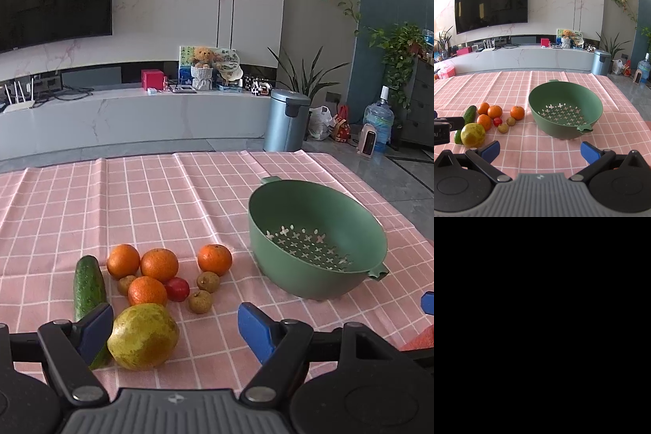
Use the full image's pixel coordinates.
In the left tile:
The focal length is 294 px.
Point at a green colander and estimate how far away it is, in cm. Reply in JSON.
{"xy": [318, 246], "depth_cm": 41.9}
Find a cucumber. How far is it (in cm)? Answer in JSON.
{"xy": [88, 287], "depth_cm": 30.7}
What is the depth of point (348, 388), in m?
0.055
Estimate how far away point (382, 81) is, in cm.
193.5
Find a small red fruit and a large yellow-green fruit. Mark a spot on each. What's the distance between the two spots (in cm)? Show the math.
Small red fruit: pixel (177, 289), depth: about 33.0 cm
Large yellow-green fruit: pixel (144, 336), depth: about 24.0 cm
Offset across the image: about 3.9 cm
Depth offset = 33.0 - 24.0 = 9.0 cm
Distance = sqrt(offset across the image^2 + depth offset^2) = sqrt(3.9^2 + 9.0^2) = 9.8 cm
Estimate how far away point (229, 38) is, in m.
1.634
